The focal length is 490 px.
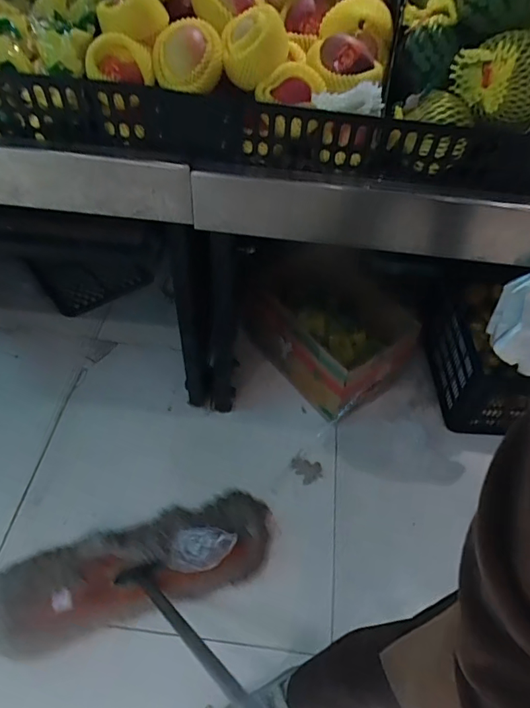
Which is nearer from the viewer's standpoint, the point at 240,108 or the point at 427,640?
the point at 427,640

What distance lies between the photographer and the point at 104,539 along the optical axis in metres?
1.226

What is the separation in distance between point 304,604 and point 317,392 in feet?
1.851

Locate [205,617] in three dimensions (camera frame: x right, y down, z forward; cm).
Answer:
(-14.1, 62.1, 114.8)

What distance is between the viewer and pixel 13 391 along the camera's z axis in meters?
1.698

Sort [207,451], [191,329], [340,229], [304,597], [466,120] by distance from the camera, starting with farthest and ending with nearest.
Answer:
[207,451], [191,329], [304,597], [340,229], [466,120]

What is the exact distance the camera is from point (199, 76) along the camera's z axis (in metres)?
0.747

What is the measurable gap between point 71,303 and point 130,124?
1.145 m

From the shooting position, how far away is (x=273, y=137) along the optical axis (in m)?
0.825

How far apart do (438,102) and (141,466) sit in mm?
1308

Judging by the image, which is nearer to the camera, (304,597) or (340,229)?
(340,229)

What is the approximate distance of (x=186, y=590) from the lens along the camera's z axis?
1173 millimetres

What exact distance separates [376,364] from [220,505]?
0.579 meters

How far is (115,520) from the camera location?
158.1 cm

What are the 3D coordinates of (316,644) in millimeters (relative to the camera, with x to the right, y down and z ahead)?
(122, 684, 1149)

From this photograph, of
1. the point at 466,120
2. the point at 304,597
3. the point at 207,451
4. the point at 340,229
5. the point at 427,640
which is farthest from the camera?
the point at 207,451

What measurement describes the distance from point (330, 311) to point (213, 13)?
886 millimetres

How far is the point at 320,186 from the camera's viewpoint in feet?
2.753

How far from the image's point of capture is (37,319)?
163.8 cm

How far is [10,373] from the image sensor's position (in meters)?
1.689

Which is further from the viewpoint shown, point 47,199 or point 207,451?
point 207,451

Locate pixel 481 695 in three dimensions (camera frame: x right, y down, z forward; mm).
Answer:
(133, 209, 298)

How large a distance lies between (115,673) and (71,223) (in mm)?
957
